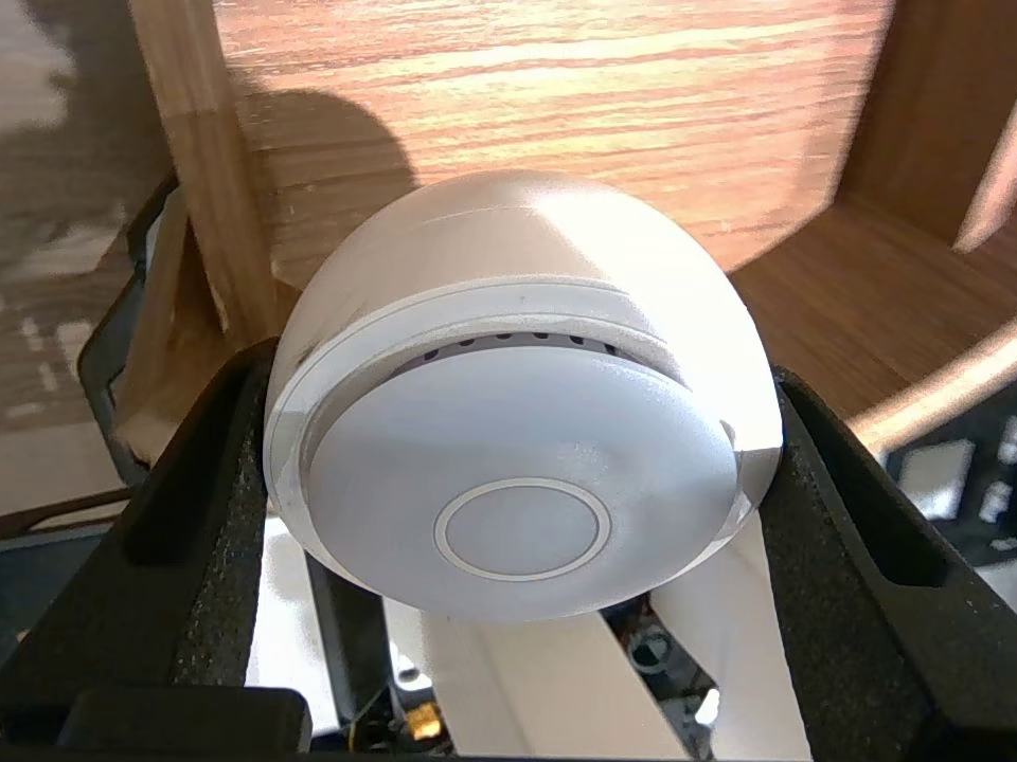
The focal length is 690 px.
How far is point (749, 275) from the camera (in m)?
0.30
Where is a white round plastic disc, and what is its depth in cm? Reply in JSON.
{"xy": [523, 477], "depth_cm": 10.6}
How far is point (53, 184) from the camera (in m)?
0.69
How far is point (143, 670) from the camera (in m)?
0.07
